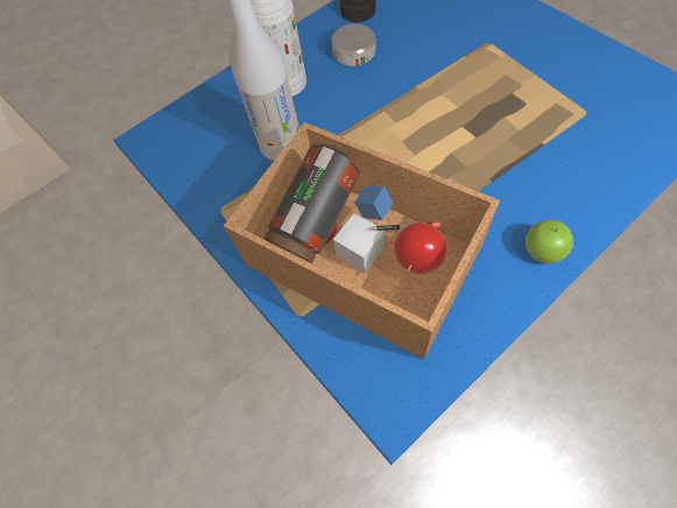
Q: So how far away from us is the cube @ column 374, row 202 in this picture? Use centimetres.
A: Roughly 63.3 cm.
Q: distance from camera to the point at column 163, row 207? Use centimetres.
A: 191.5 cm or so.
Q: The bottle @ column 259, row 73 and the can @ column 353, row 44: distance? Use centimetres.
A: Roughly 30.8 cm.
Q: How far is the cube @ column 374, row 202 located from the point at column 491, row 308? Use centimetres.
A: It's about 22.5 cm.
Q: How much distance separates the camera from the can @ column 353, row 44? Use centimetres.
A: Roughly 88.0 cm.
Q: How far off is the bottle @ column 259, row 73 from whoever took this picture? Use centimetres.
A: It's 64.7 cm away.
